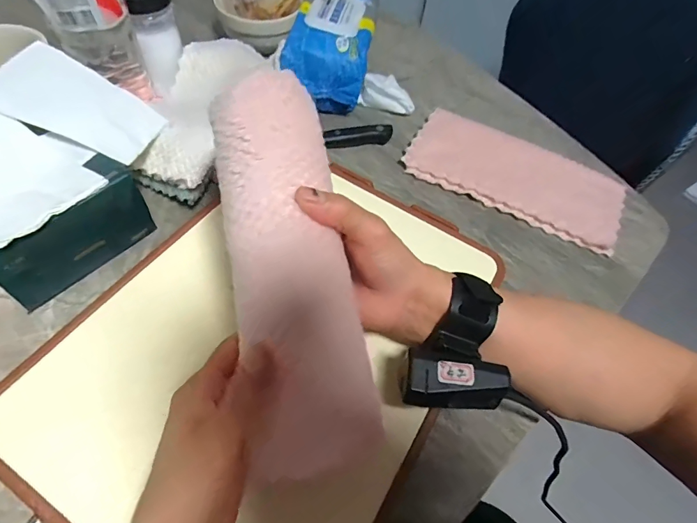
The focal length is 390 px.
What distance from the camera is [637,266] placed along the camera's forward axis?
1.350 ft

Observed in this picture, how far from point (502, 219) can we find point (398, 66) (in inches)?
11.14

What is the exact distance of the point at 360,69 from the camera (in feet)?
1.442

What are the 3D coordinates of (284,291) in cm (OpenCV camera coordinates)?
(-3.5, 1.6, 21.2)

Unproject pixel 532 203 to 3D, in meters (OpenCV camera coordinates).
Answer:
(0.196, -0.062, 0.422)

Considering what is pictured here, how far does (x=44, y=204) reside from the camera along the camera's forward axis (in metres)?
0.282

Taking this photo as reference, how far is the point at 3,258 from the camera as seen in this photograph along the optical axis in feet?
0.880

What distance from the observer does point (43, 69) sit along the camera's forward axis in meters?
0.328

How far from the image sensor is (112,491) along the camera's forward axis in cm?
24.8

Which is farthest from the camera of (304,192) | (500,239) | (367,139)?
(367,139)

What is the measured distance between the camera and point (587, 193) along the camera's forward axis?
1.414ft

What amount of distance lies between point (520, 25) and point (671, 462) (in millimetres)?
754

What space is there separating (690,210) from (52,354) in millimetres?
675

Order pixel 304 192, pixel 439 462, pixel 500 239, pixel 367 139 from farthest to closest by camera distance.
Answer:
1. pixel 367 139
2. pixel 500 239
3. pixel 439 462
4. pixel 304 192

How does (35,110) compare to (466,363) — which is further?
(35,110)

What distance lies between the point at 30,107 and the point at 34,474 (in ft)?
0.895

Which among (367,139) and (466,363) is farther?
(367,139)

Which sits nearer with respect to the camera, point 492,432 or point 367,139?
point 492,432

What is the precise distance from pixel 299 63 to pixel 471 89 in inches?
9.29

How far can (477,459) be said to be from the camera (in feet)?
0.941

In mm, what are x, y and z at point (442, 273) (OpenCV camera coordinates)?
(66, 9, 278)

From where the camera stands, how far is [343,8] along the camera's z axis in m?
0.469

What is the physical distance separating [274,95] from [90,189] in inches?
6.51
